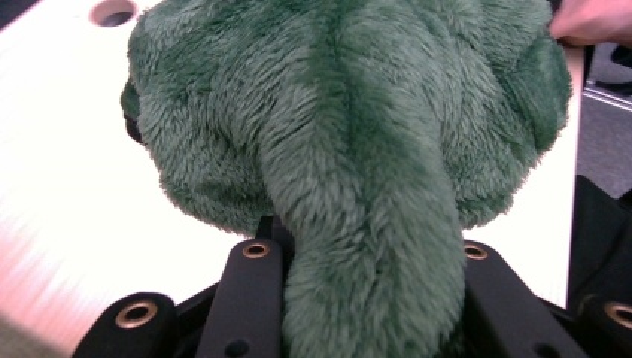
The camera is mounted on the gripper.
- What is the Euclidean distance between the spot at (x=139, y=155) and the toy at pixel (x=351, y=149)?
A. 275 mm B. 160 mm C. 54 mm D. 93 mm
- A.
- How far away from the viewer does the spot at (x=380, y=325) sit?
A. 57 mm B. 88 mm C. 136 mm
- A.
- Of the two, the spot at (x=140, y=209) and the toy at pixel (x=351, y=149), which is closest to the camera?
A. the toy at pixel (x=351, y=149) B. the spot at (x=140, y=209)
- A.
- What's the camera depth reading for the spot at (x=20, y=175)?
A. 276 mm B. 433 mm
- A.
